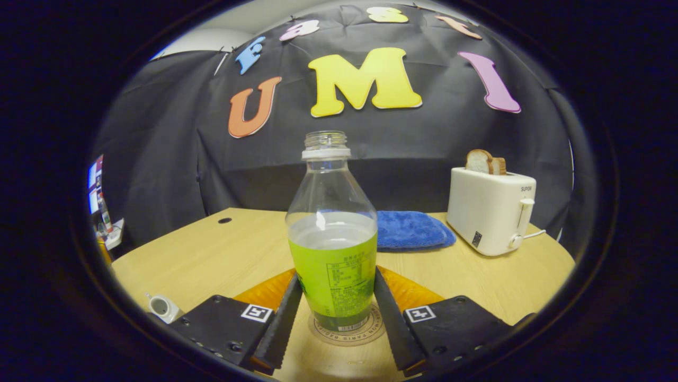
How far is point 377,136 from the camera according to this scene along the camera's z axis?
1.477ft

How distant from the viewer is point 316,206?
0.309 feet

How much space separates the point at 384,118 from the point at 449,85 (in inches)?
10.52

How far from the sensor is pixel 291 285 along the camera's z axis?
101mm

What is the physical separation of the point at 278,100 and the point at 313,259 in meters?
0.688

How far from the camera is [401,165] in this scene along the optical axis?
17.48 inches

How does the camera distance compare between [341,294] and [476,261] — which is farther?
[476,261]

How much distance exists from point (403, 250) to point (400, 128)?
36.2cm

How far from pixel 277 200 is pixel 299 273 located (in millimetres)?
563

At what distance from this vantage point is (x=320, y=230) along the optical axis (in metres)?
0.090

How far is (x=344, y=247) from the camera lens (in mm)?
87

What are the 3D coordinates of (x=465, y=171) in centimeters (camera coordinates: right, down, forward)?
(26.8, -5.7, 28.7)

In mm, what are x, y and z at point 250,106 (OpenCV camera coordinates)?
(-413, -458, 593)

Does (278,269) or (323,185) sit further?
(278,269)

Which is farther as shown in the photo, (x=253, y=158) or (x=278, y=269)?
(x=253, y=158)

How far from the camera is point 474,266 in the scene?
7.83 inches

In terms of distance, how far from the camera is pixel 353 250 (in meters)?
0.088

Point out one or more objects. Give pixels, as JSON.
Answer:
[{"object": "coaster", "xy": [347, 339]}]
